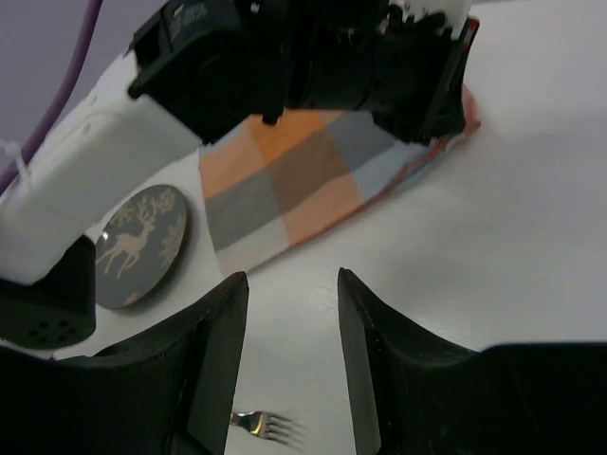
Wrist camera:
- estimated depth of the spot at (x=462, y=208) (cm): 36.5
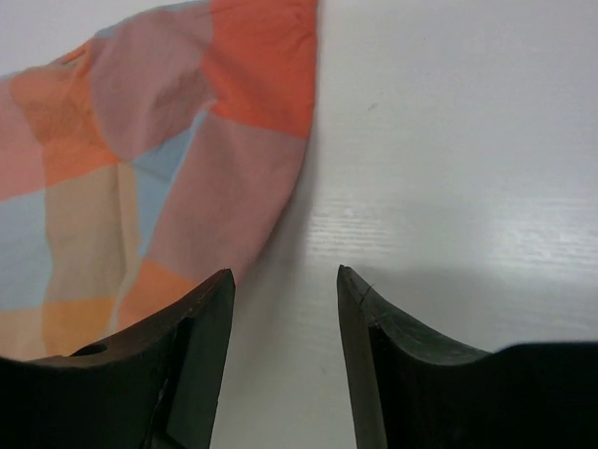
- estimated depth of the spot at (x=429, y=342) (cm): 7.7
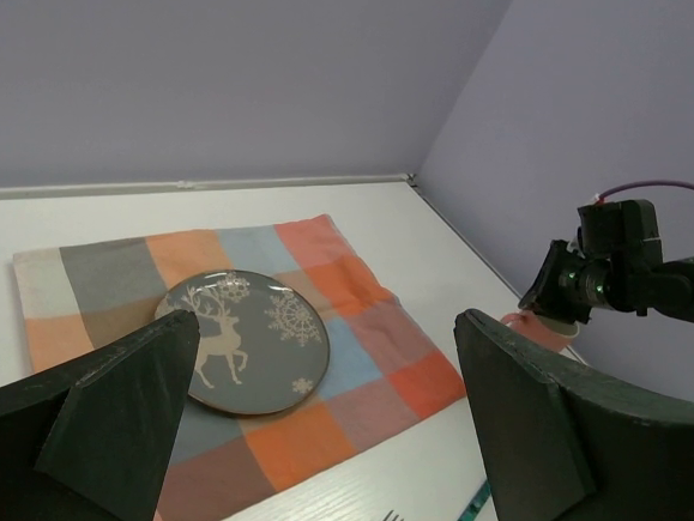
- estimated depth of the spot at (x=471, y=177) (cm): 99.3
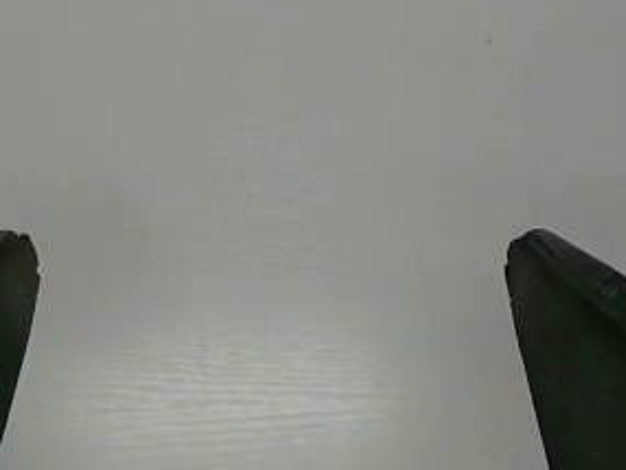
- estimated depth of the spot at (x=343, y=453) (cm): 41.6
